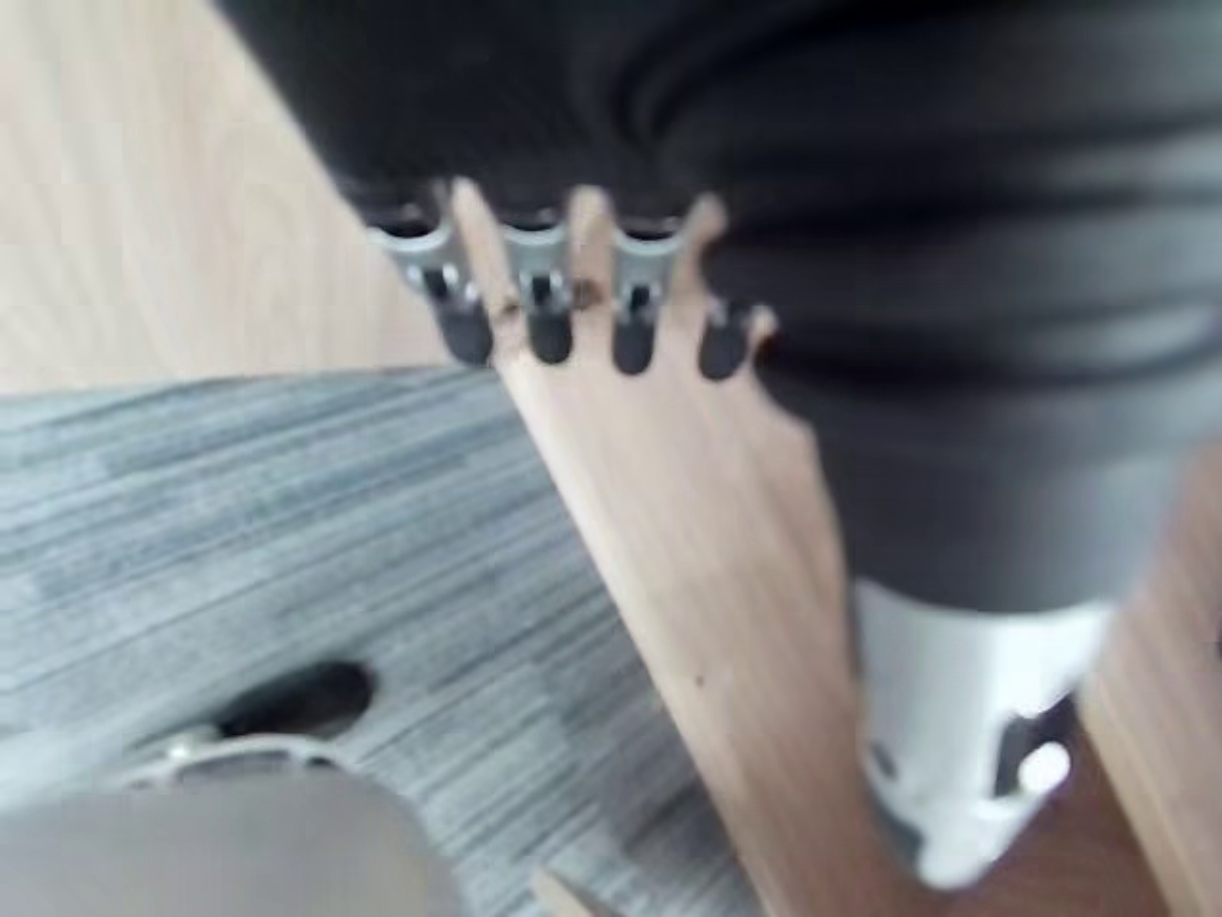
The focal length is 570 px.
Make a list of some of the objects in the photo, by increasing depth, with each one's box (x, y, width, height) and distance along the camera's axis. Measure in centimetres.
1. wooden plank: [0, 0, 445, 392], 28.4 cm
2. wooden plank: [500, 262, 663, 655], 66.6 cm

